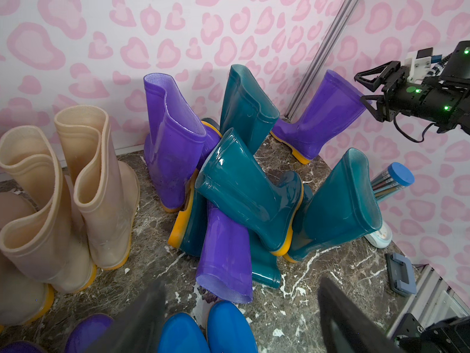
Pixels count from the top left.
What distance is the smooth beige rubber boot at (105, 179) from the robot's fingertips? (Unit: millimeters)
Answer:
200 millimeters
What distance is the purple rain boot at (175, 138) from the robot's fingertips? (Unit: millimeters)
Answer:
267 millimeters
